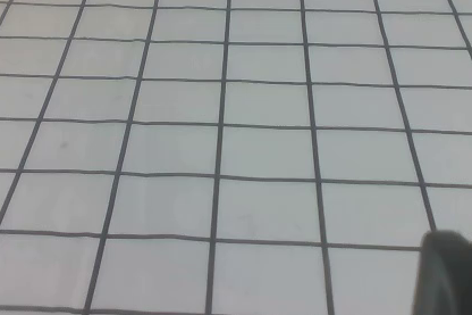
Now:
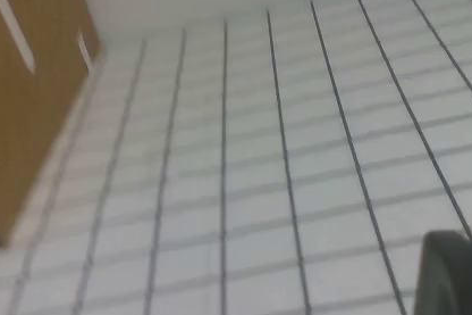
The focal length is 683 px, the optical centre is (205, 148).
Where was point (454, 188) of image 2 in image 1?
[391, 45]
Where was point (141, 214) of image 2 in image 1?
[61, 2]
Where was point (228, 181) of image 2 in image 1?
out of view
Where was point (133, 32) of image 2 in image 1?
out of view
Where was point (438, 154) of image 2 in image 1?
[383, 10]
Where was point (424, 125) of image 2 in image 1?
out of view
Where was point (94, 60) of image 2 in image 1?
out of view
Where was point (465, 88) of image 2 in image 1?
out of view
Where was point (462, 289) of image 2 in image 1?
on the gripper
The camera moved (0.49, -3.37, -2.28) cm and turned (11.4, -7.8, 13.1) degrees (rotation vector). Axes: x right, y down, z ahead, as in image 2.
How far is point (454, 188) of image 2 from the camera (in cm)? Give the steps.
Same point in image 1: (391, 45)
Lens distortion: small
Without the rotation = (391, 45) rotated by (-11.4, 7.8, -13.1) degrees = (477, 128)
Shift in y = 128 - 188 = -60 px
Pixels from centre = 128 - 148 = -20 px
Depth = (focal length · move down - pixels from centre · move ahead) / shift = (683 · (-3.37) - (-20) · (-2.28)) / (-60) = (-2301.71 - 45.6) / (-60) = -2347.31 / (-60) = 39.1 cm
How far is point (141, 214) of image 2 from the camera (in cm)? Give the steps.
Same point in image 1: (61, 2)
Lens distortion: small
Without the rotation = (61, 2) rotated by (-11.4, 7.8, -13.1) degrees = (144, 165)
Shift in y = 165 - 214 = -49 px
Pixels from centre = 165 - 148 = 17 px
Depth = (focal length · move down - pixels from centre · move ahead) / shift = (683 · (-3.37) - 17 · (-2.28)) / (-49) = (-2301.71 - (-38.76)) / (-49) = -2262.95 / (-49) = 46.2 cm
